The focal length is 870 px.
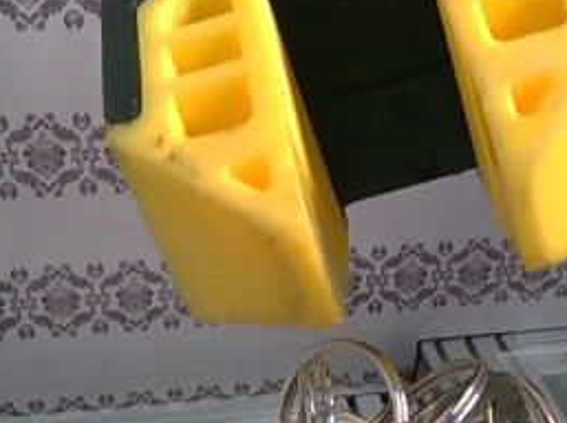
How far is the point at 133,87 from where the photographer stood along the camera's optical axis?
0.409 feet

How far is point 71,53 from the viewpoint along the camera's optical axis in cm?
62.7

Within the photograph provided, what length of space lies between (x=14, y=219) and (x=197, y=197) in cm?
60.6

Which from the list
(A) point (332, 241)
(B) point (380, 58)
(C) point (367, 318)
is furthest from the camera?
(C) point (367, 318)

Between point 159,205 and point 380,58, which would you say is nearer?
point 159,205

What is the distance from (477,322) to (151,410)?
305 millimetres

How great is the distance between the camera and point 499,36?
0.12 meters

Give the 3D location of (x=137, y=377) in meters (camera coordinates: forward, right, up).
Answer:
(0.775, -0.127, -0.146)

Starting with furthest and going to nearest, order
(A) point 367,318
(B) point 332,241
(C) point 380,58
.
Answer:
(A) point 367,318
(C) point 380,58
(B) point 332,241

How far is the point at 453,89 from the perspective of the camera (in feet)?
0.56

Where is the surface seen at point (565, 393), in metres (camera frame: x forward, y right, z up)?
(0.743, 0.243, -0.156)

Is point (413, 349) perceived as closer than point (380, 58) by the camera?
No

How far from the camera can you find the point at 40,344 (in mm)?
743

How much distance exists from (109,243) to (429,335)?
302 millimetres

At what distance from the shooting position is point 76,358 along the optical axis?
2.477 feet

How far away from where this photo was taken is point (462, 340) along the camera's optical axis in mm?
803

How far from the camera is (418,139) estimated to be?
0.583 feet

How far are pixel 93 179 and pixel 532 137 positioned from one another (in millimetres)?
605

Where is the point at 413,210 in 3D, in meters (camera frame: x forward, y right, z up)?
(0.733, 0.110, 0.001)

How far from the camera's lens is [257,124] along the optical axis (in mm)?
113

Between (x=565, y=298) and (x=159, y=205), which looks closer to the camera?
(x=159, y=205)
